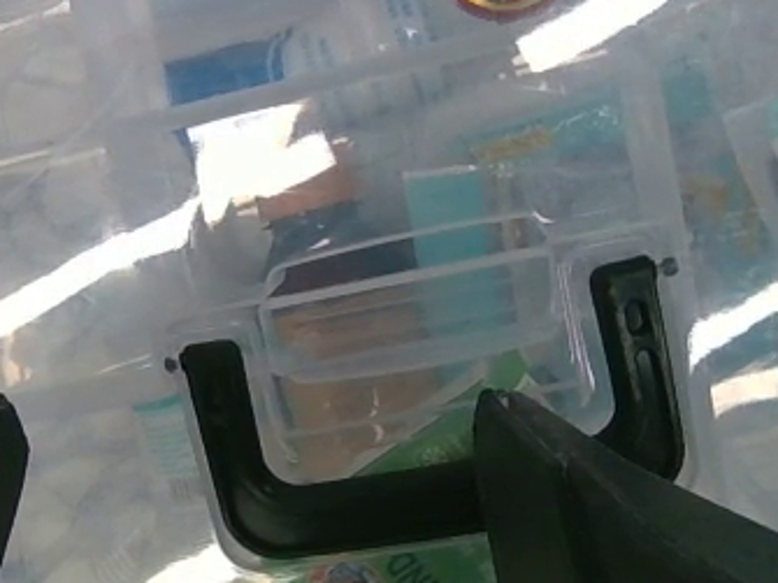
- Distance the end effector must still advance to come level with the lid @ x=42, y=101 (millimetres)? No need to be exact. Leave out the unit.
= 153
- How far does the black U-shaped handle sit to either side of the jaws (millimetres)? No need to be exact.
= right by 5
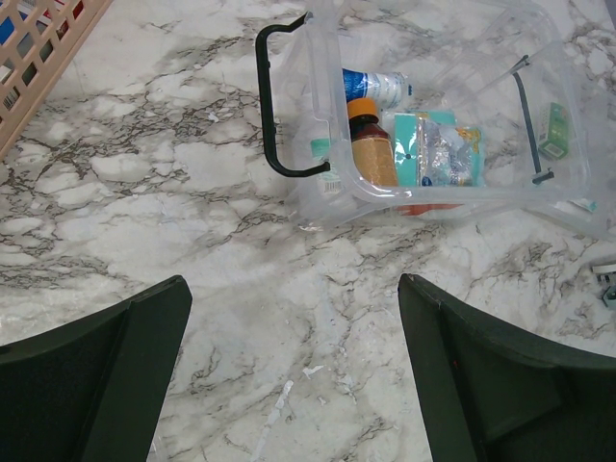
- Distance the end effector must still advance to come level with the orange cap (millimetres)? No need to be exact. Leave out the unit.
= 216
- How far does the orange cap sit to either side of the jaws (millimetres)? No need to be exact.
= right by 53
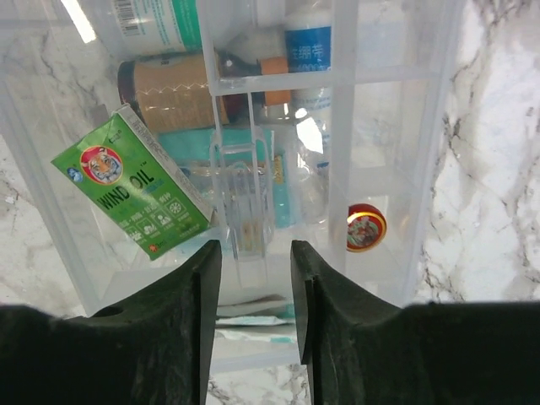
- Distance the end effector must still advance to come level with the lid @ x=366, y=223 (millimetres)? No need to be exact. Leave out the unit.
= 14
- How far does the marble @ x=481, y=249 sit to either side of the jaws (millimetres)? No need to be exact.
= right by 218
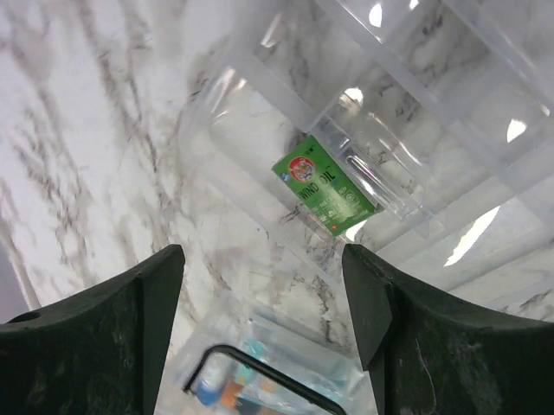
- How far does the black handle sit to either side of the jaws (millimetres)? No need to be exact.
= right by 7
